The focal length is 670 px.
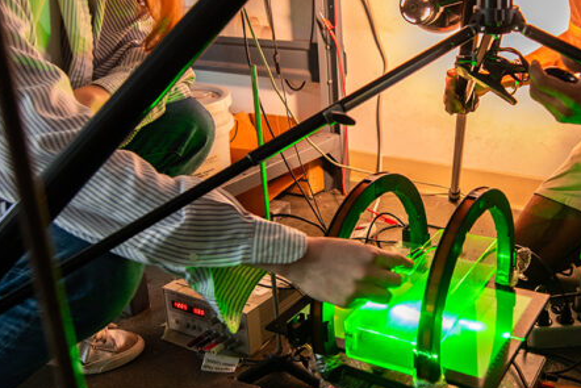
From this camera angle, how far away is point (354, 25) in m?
2.15

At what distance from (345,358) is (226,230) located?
1.29 ft

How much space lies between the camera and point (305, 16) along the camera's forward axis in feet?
7.45

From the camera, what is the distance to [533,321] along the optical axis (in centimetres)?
103

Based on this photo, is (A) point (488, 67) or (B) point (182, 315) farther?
(B) point (182, 315)

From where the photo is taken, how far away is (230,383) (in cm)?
128

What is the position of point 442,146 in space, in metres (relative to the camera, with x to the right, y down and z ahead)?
(0.50, -0.16, 2.14)

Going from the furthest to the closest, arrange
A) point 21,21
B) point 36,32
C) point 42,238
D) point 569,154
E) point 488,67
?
point 569,154, point 36,32, point 21,21, point 488,67, point 42,238

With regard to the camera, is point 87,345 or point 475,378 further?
point 87,345

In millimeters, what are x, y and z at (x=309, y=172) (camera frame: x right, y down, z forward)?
(69, -76, 2284)

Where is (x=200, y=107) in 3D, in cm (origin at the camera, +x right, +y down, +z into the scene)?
(-18, -17, 133)

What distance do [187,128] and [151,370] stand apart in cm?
51

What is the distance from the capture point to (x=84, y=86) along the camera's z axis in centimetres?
118

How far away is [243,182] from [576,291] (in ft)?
2.90

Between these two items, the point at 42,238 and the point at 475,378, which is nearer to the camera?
the point at 42,238

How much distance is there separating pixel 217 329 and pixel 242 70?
1.22 meters

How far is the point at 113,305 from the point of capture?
3.31 feet

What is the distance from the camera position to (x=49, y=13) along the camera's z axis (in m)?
1.14

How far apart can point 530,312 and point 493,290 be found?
7 centimetres

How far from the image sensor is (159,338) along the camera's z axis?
1523 millimetres

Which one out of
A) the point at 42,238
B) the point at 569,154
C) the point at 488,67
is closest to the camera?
the point at 42,238

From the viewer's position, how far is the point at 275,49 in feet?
7.14

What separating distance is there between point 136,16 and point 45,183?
0.88 metres
